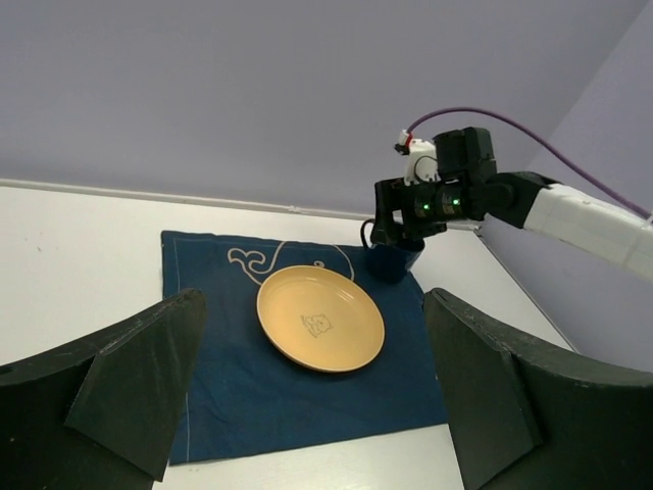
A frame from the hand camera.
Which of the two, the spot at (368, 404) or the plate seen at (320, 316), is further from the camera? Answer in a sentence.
Between the spot at (368, 404) and the plate seen at (320, 316), the one lying at greater depth is the plate seen at (320, 316).
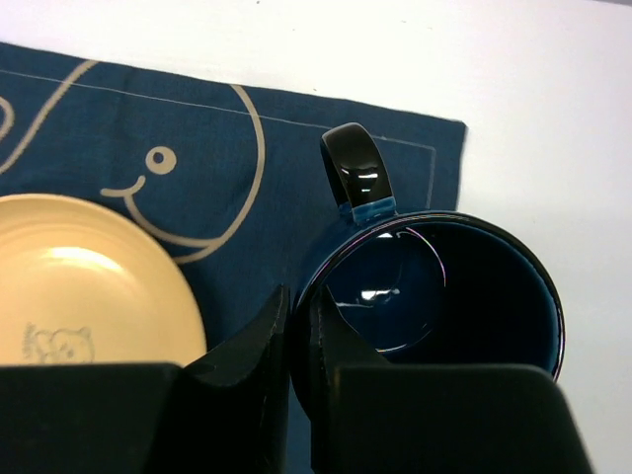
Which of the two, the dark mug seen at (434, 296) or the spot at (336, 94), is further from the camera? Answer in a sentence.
Between the dark mug seen at (434, 296) and the spot at (336, 94), the one lying at greater depth is the spot at (336, 94).
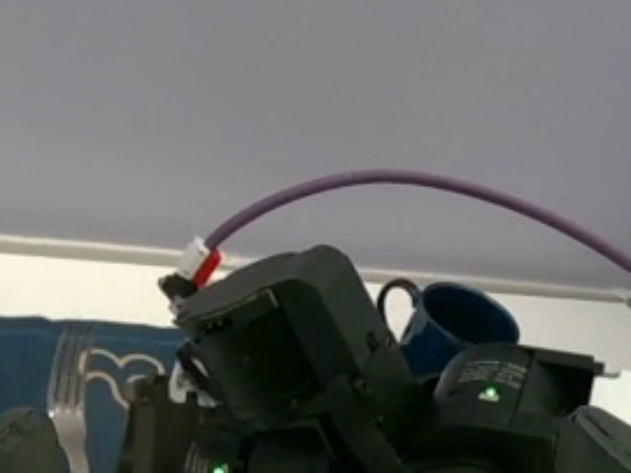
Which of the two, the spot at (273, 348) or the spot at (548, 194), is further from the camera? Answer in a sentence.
Between the spot at (273, 348) and the spot at (548, 194), the one lying at greater depth is the spot at (548, 194).
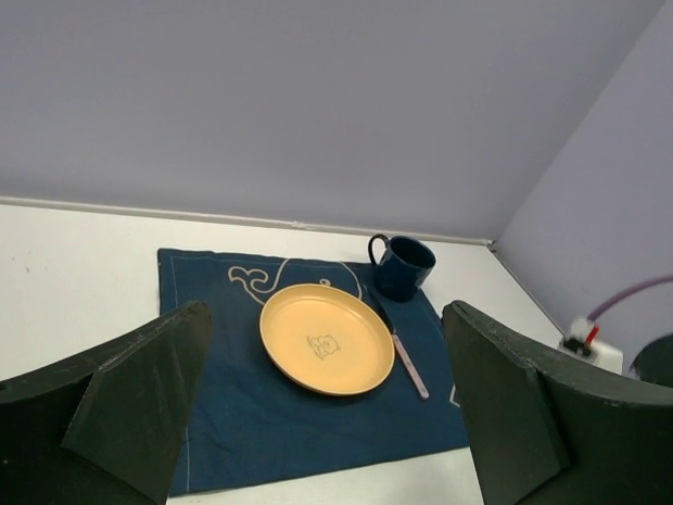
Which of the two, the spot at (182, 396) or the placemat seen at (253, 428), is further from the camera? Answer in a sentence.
Between the spot at (182, 396) and the placemat seen at (253, 428), the one lying at greater depth is the placemat seen at (253, 428).
